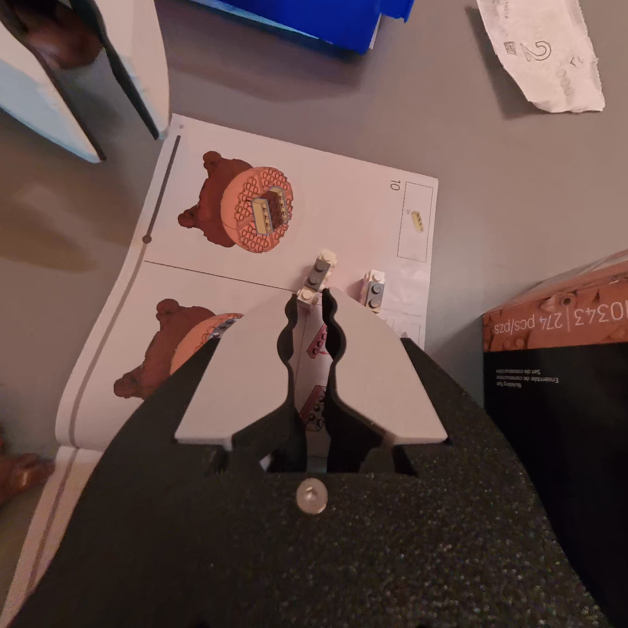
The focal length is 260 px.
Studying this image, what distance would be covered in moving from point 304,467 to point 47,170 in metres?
0.217

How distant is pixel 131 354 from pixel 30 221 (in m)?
0.094

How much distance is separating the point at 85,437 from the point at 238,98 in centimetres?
21.5

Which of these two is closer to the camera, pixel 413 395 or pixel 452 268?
pixel 413 395

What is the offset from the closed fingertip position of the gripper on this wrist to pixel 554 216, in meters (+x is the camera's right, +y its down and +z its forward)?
(0.173, -0.060, 0.045)

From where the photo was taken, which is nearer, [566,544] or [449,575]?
[449,575]

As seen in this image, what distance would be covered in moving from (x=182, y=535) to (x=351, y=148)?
8.10 inches

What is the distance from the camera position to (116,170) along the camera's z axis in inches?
6.08

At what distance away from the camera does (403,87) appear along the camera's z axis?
19.4cm

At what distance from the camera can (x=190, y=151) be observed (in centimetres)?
16.2

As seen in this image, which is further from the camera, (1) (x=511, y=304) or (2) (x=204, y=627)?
(1) (x=511, y=304)

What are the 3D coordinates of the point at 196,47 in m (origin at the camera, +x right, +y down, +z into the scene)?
(-0.079, -0.180, 0.178)

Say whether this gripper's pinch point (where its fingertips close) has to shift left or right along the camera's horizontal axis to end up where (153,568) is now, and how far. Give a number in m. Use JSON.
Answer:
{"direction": "left", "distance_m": 0.023}

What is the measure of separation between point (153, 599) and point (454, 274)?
0.186 m

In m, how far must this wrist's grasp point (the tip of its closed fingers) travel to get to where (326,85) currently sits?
0.157

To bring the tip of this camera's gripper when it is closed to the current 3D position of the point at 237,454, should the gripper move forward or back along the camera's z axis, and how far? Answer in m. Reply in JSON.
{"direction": "back", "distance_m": 0.084}

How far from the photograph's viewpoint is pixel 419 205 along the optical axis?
0.176m

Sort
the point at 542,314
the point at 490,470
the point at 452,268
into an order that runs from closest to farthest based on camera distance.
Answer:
1. the point at 490,470
2. the point at 542,314
3. the point at 452,268

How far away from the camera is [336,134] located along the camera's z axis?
0.178m

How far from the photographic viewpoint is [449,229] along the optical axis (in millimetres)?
176

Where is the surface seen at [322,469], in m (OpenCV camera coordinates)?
(0.004, 0.081, 0.137)

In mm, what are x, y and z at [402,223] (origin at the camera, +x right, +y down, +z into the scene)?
(58, -59, 172)

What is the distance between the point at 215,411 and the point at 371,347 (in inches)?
2.04

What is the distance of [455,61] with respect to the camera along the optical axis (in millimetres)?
205

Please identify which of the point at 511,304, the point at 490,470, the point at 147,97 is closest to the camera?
the point at 490,470

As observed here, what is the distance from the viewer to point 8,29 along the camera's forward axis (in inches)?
2.81

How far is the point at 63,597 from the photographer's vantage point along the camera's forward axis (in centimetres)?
4.1
